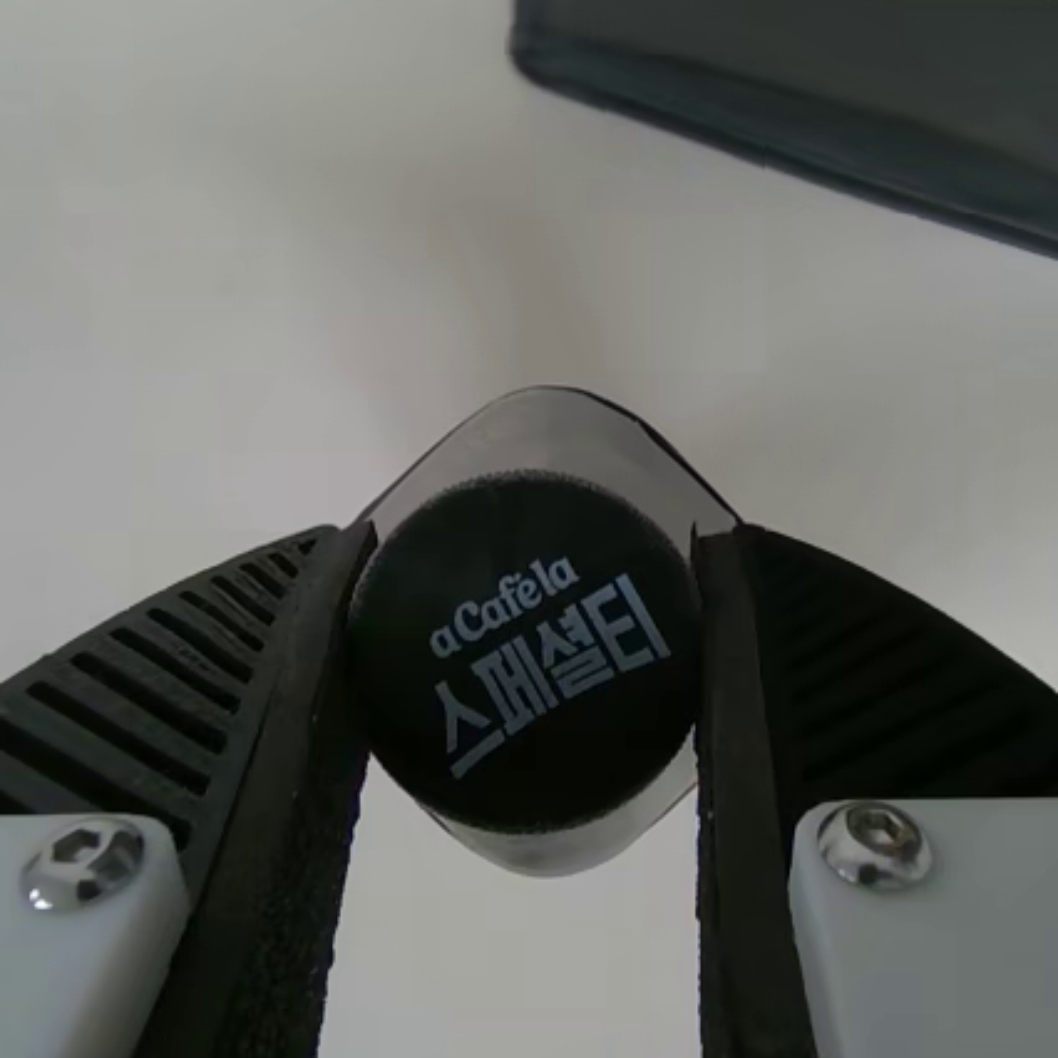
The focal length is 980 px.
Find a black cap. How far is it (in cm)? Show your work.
Position in the image: (525, 617)
Opposite edges: (522, 473), (522, 830)
Size in pixels = 830 - 473 = 357 px
True size ≈ 3.6 cm
Depth = focal length · true size / size in pixels = 980 · 3.6 / 357 = 9.9 cm
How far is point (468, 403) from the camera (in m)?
0.29
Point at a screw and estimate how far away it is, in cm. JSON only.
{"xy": [90, 863], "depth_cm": 6.1}
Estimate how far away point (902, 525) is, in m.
0.30
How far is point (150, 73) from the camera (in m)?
0.30
